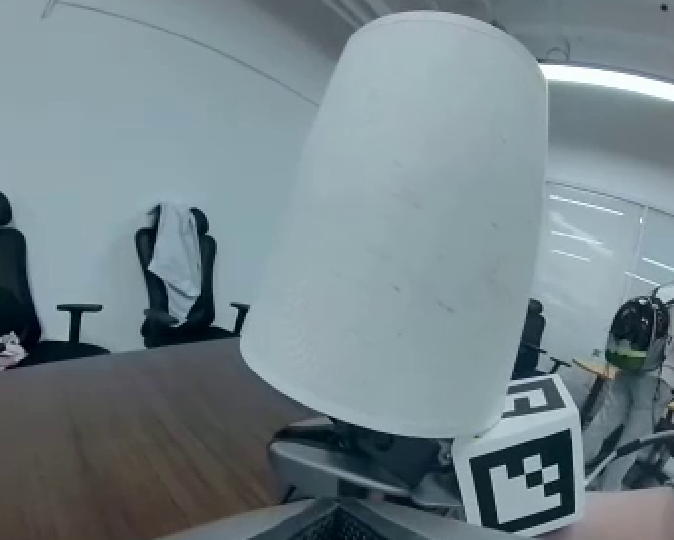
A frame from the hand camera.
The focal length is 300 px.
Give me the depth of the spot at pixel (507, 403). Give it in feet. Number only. 0.4
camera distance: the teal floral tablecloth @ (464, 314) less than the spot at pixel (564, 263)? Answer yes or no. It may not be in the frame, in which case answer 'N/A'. N/A
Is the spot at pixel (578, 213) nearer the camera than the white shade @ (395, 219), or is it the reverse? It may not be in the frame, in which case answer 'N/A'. white shade @ (395, 219)
